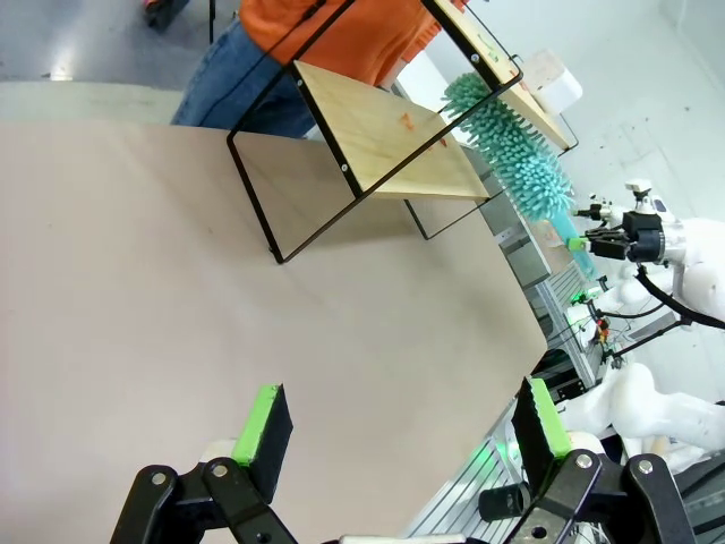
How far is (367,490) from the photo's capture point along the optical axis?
46.4 centimetres

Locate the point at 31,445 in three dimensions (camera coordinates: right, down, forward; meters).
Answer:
(-0.272, 0.122, 0.229)

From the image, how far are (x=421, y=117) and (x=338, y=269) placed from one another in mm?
297

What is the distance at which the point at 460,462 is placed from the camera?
61.6 cm

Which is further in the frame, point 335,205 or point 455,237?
point 455,237

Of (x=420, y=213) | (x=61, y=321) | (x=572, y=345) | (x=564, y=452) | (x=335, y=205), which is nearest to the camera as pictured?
(x=564, y=452)

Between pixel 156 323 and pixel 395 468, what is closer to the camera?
pixel 156 323

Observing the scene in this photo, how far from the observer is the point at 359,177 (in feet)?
1.39

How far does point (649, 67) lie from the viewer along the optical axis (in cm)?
239.7

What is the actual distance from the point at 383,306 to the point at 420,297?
0.12m

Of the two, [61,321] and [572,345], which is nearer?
[61,321]

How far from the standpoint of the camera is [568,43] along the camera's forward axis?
2597mm

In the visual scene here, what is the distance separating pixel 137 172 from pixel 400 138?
349 mm

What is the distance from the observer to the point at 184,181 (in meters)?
0.47

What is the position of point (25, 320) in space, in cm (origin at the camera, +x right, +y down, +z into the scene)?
(-30.4, 2.4, 26.8)

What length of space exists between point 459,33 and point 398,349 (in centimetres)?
45.6

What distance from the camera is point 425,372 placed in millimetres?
655

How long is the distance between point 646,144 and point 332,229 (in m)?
3.19

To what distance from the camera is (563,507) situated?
0.08m

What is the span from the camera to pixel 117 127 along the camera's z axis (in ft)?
1.39

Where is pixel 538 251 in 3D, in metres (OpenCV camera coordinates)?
(0.837, -0.211, 1.917)

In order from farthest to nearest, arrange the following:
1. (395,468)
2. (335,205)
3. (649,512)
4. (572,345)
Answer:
(572,345) → (335,205) → (395,468) → (649,512)

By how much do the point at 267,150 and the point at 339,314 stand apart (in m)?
0.29
